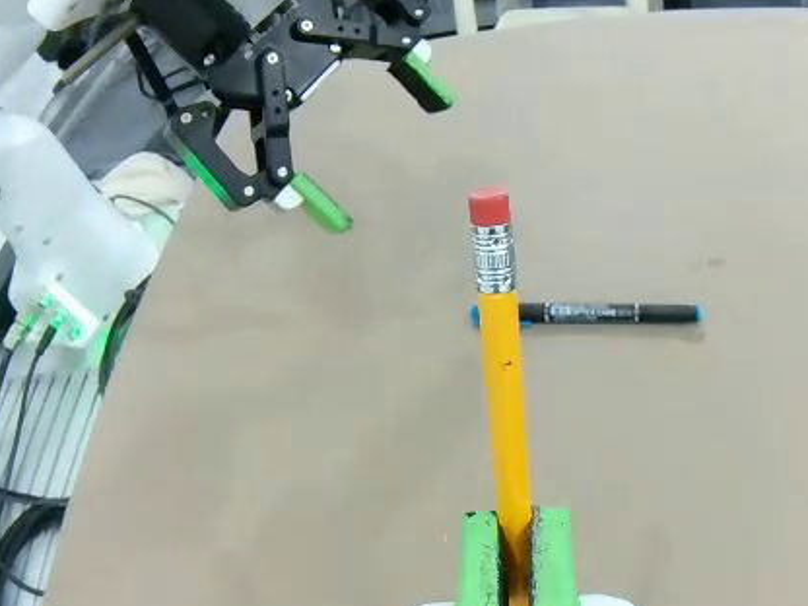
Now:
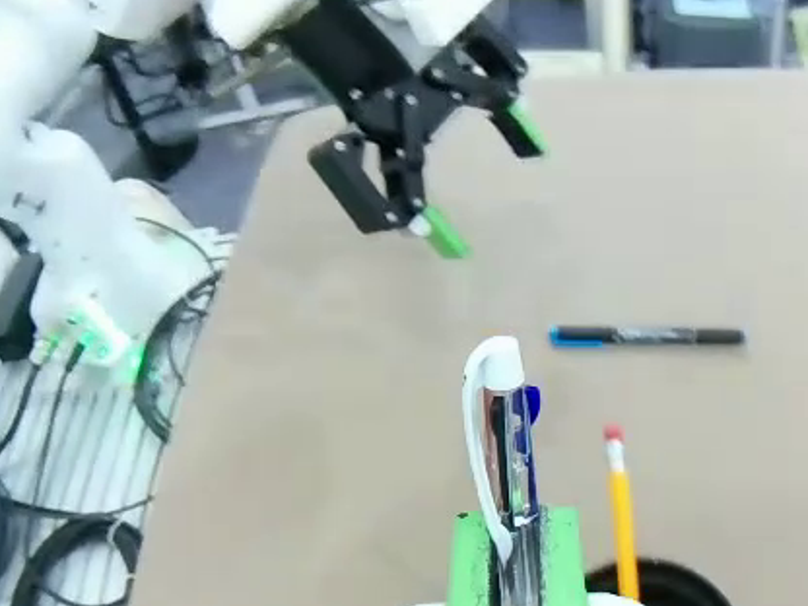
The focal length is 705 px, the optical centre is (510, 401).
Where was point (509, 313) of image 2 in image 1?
[433, 290]
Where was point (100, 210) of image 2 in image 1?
[60, 193]
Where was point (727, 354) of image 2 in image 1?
[681, 334]
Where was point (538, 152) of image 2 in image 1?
[445, 105]
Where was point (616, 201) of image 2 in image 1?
[571, 157]
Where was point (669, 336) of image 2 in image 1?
[606, 314]
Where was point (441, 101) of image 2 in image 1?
[321, 57]
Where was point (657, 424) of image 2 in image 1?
[582, 421]
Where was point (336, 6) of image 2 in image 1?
out of view
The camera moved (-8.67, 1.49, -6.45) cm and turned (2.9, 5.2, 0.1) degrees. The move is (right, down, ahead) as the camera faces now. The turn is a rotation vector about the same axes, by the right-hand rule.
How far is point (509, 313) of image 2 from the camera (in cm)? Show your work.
In image 1: (433, 290)
Lens distortion: small
Corrected for the turn = (433, 290) rotated by (-2.9, -5.2, -0.1) degrees = (368, 325)
Shift in x = 368 − 509 = -141 px
Pixels from centre = 368 − 510 = -142 px
Depth = (focal length × move right − pixels from centre × move ahead) / shift = (705 × (-8.67) − (-142) × (-6.45)) / (-141) = (-6112.35 − 915.9) / (-141) = -7028.25 / (-141) = 49.8 cm
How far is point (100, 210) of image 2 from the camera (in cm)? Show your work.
In image 1: (60, 193)
Lens distortion: too large to triangulate
Estimated depth ≈ 61.7 cm
